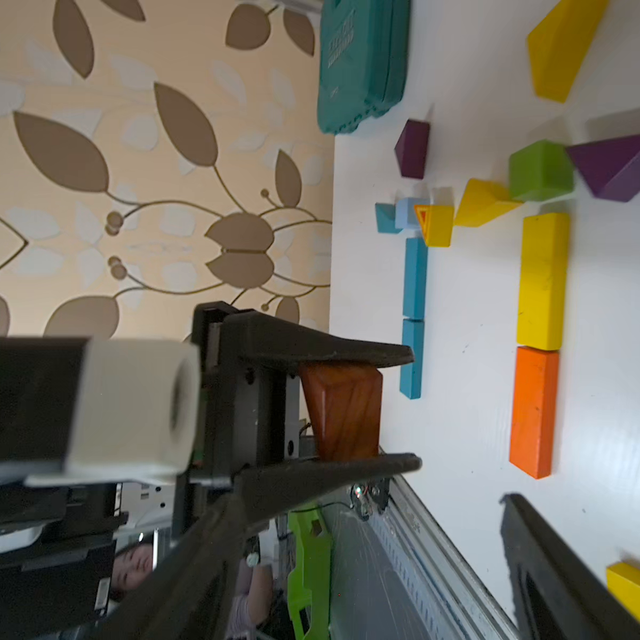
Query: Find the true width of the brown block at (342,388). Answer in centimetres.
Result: approx. 3.4 cm
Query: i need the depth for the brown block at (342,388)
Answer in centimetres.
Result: approx. 16.3 cm
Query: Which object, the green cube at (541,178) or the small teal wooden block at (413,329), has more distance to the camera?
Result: the small teal wooden block
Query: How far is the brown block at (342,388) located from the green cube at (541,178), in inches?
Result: approx. 7.3 in
